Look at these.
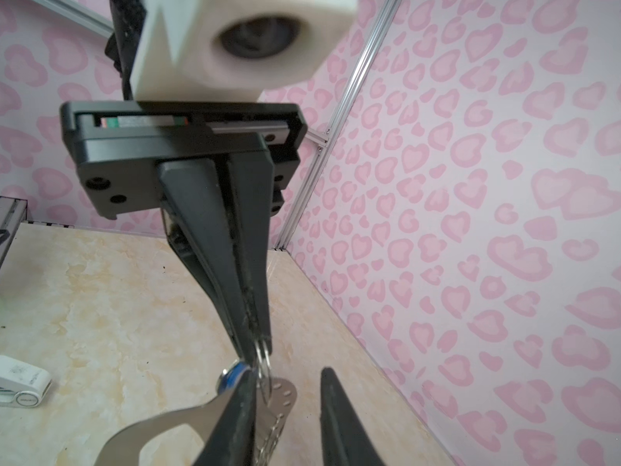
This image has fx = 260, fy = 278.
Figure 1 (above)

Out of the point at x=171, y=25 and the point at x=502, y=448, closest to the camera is the point at x=171, y=25.
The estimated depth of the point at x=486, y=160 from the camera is 59.9 cm.
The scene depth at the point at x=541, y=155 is 53.7 cm.
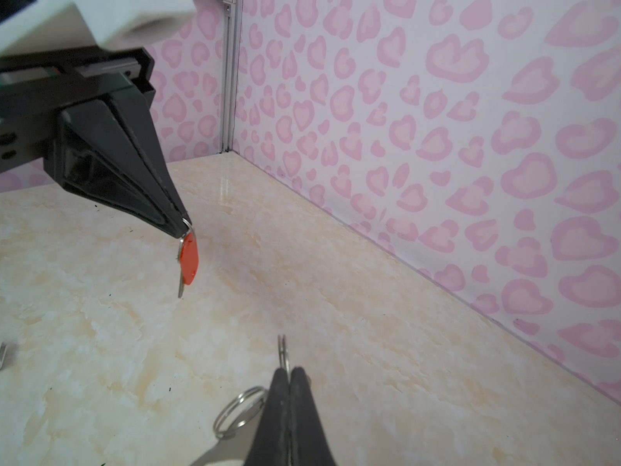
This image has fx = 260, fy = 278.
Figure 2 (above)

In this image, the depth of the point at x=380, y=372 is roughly 39.3 cm.
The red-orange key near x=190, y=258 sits 17.4 cm from the camera.
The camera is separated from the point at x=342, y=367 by 38.3 cm.
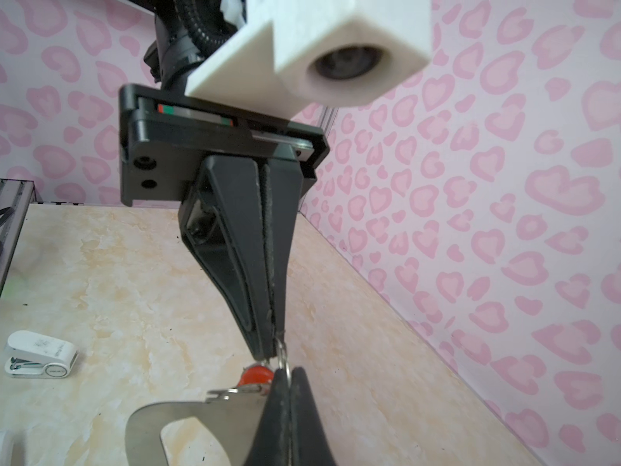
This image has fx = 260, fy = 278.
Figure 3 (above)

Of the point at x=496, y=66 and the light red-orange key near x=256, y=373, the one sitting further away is the point at x=496, y=66.
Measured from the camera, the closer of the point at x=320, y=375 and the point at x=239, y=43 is the point at x=239, y=43.
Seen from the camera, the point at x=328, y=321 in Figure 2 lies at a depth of 44.0 cm.
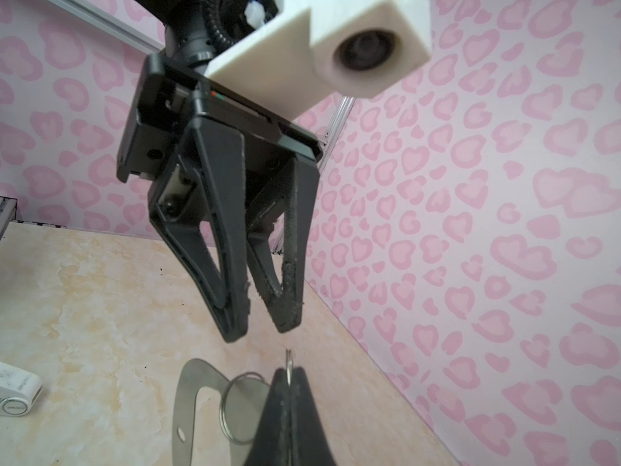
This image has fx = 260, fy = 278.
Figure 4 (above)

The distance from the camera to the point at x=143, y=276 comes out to 51.4 cm.
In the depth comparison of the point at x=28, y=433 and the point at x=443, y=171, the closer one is the point at x=28, y=433.
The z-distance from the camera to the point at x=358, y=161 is 83.5 cm.
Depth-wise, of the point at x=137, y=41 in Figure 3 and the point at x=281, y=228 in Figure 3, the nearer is the point at x=281, y=228 in Figure 3.
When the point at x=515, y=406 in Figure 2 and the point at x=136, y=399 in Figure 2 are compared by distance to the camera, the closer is the point at x=136, y=399 in Figure 2.
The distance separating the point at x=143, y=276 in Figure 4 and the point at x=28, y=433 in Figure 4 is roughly 29.7 cm.
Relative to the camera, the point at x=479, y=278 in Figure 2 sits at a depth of 57.0 cm.
